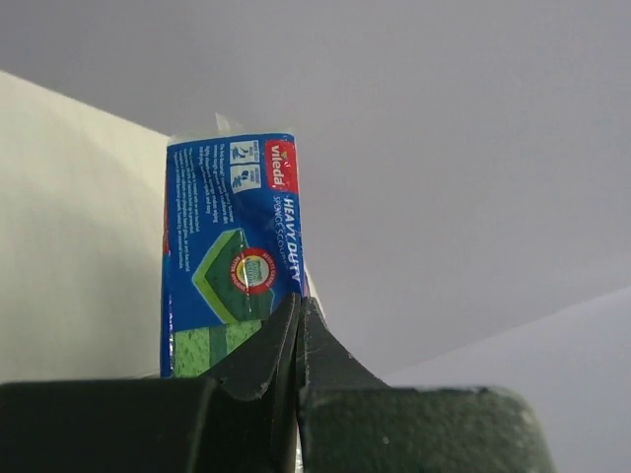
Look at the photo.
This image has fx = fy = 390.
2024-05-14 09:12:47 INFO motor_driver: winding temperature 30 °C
**Question:** How far does the camera sit from the glossy blue-and-green pack near (232,266)?
**Answer:** About 15.6 centimetres

**Question:** quick q: the surface at (100,227) farther from cam than the surface at (276,59)? Write 1 for yes and 0 for no.
**Answer:** 0

**Question:** Give me the direct distance from the glossy blue-and-green pack near (232,266) to the surface at (276,59).
**Answer:** About 35.4 centimetres

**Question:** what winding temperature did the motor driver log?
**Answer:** it logged a winding temperature of 30 °c.

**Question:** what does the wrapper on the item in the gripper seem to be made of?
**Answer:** it looks like thin, shiny plastic.

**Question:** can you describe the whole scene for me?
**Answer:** a dark gripper at the bottom of the view is by a packet of vileda heavy duty sponge scourers. behind it there's a pale cream surface on the left and plain grey surfaces on the right. the rest of the scene is pretty bare.

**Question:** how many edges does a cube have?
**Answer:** twelve edges

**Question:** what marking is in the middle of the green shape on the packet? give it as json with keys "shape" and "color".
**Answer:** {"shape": "round badge", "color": "red"}

**Question:** What's the camera depth reading for the surface at (392,363)?
**Answer:** About 101.4 centimetres

